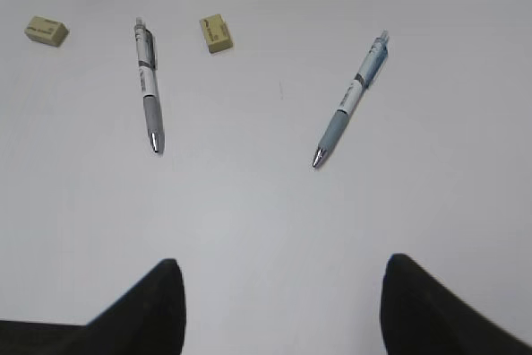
Once the photo is flipped top to bottom, which side of the frame holds the eraser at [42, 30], right or left?
=> left
Suppose I mirror this picture across its horizontal axis. Would the eraser then appear on the right or left?
=> left
